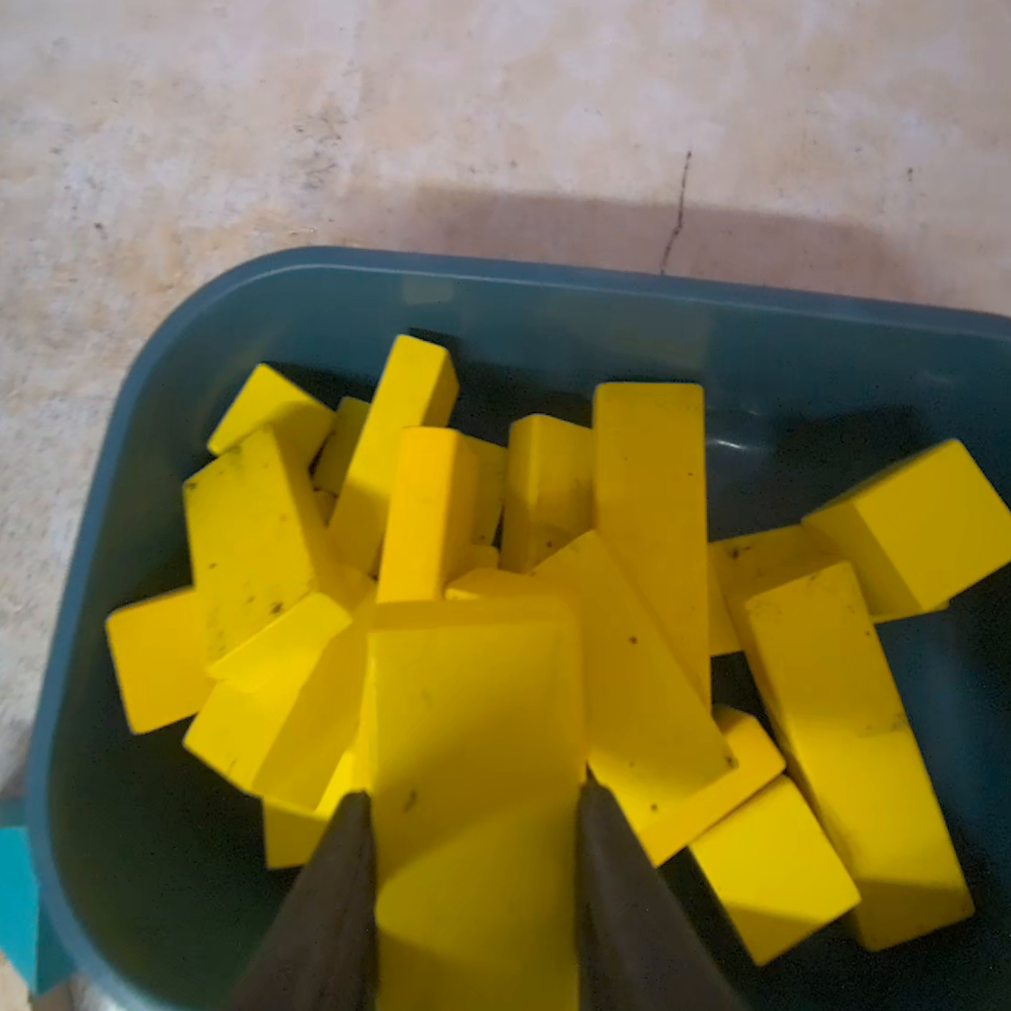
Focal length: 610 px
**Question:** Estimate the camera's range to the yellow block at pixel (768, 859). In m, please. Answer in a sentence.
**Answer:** The camera is separated from the yellow block at pixel (768, 859) by 0.150 m.

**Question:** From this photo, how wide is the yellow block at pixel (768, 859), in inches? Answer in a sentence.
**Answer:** The real-world width of the yellow block at pixel (768, 859) is close to 1.2 in.

